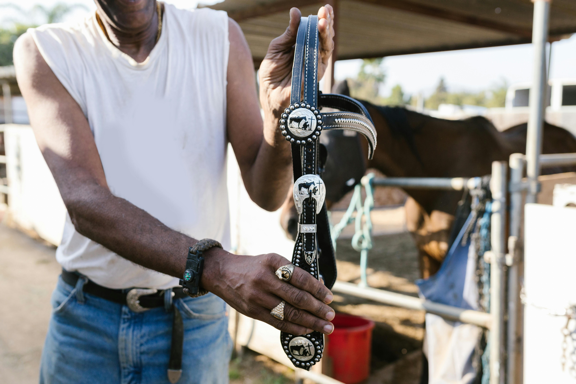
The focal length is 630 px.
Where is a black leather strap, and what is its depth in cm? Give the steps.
Position in the image: (311, 171)
Edge pixels: (308, 369), (317, 18)
Span in pixels = √((317 - 308)² + (369 - 18)²) = 351 px
Actual span ≈ 43.8 cm
Depth = focal length · actual span / span in pixels = 630 · 43.8 / 351 = 78.6 cm
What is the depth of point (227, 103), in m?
1.20
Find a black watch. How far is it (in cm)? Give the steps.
Position in the image: (196, 267)
Edge pixels: (188, 295), (204, 239)
Span in pixels = √((204 - 188)² + (295 - 239)²) = 58 px
Actual span ≈ 7.5 cm
Depth = focal length · actual span / span in pixels = 630 · 7.5 / 58 = 81.5 cm
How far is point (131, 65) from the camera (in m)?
1.15
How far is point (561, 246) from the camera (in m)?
1.31
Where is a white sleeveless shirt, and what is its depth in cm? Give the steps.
Position in the image: (150, 131)
Edge pixels: (155, 287), (166, 4)
Span in pixels = √((166 - 155)² + (287 - 4)²) = 283 px
Actual span ≈ 52.4 cm
Depth = focal length · actual span / span in pixels = 630 · 52.4 / 283 = 116.7 cm
